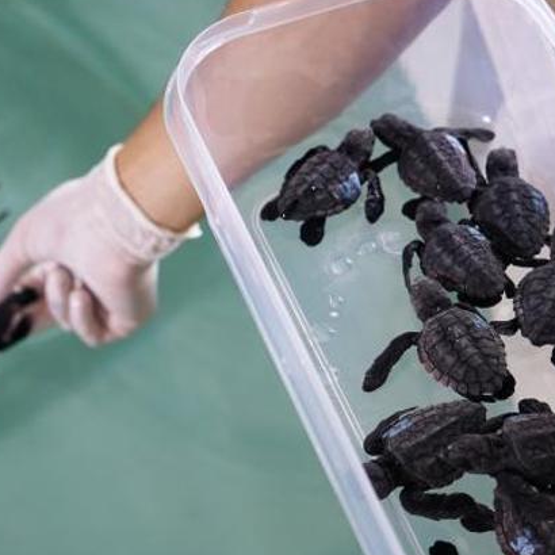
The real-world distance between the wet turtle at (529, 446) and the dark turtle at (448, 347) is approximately 5.8 centimetres.
